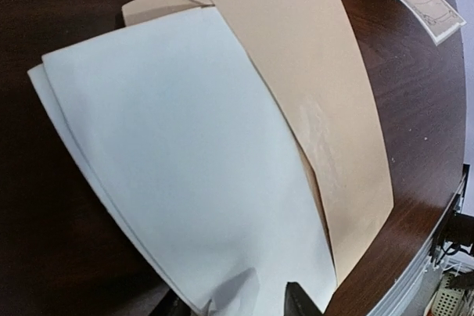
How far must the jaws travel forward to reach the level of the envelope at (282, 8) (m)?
Estimated 0.070 m.
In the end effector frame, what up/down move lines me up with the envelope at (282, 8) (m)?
Move 0.106 m up.
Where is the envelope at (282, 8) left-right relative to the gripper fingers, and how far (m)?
0.022 m right, roughly.
